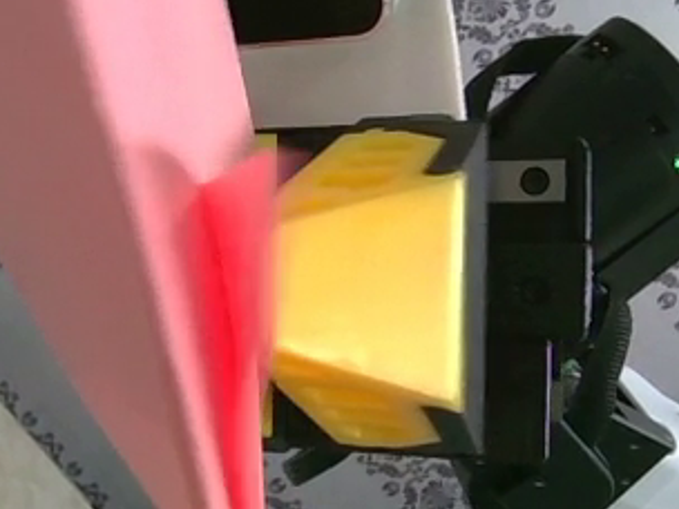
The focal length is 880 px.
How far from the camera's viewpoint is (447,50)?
6.75 inches

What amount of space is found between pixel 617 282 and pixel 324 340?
0.586 feet

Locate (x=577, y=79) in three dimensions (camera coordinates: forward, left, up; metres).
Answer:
(0.233, -0.060, 0.045)

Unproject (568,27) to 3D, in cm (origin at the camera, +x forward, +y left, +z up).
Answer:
(68.4, -17.0, 16.9)

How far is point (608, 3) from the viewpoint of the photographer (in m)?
0.682

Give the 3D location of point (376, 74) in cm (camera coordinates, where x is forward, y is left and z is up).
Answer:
(17.2, -0.7, 3.4)

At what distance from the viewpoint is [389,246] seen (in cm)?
11.2

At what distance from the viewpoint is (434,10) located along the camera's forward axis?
17.1cm

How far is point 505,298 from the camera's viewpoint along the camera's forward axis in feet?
0.559

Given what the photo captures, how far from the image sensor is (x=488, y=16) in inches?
26.75

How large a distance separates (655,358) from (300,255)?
0.687 meters

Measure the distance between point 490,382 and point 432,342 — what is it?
6.3cm

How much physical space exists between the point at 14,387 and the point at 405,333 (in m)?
0.649

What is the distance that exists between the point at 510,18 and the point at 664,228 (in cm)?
45.7

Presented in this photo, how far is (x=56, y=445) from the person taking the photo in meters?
0.697

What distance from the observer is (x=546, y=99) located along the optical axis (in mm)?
233

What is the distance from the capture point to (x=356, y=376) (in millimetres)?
107
